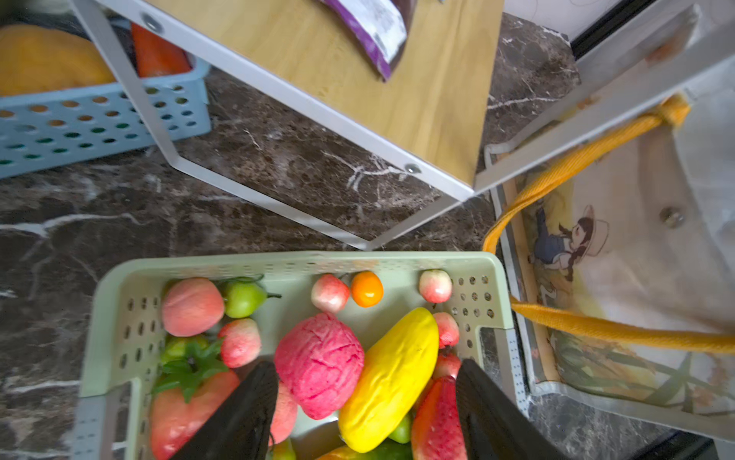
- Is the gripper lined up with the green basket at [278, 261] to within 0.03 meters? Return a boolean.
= False
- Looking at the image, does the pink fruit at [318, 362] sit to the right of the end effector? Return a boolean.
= False
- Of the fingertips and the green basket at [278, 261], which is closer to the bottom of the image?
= The fingertips
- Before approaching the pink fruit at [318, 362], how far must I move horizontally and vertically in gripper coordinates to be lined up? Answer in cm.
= left 3.1 and down 7.3
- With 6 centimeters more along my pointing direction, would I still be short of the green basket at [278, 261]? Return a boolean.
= True
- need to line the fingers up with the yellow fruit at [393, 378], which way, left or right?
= right
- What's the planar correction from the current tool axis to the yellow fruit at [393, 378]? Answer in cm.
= right 2.6 and down 10.8
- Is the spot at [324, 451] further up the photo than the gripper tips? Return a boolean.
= False
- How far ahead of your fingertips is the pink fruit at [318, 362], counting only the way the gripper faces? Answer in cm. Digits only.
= 6.3
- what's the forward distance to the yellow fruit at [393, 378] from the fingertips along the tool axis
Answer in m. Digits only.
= 0.076
